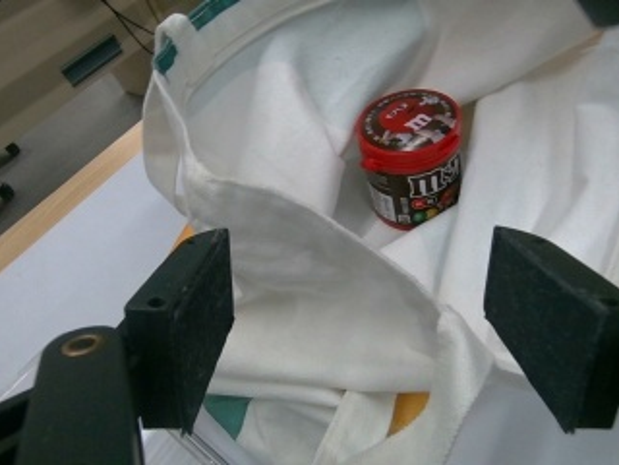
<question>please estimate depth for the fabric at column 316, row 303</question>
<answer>Approx. 0.202 m.</answer>
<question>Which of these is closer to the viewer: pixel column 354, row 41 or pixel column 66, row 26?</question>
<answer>Pixel column 354, row 41.</answer>
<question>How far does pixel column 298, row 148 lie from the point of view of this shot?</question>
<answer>Approx. 0.266 m.</answer>
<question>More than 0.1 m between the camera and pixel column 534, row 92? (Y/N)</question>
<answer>Y.</answer>
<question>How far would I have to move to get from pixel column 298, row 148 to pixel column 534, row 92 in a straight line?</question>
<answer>Approx. 0.168 m.</answer>
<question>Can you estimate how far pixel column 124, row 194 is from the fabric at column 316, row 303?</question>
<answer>Approx. 0.297 m.</answer>
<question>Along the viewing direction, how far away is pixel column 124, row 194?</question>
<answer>Approx. 0.421 m.</answer>
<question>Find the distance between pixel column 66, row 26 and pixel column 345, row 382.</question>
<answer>Approx. 1.482 m.</answer>
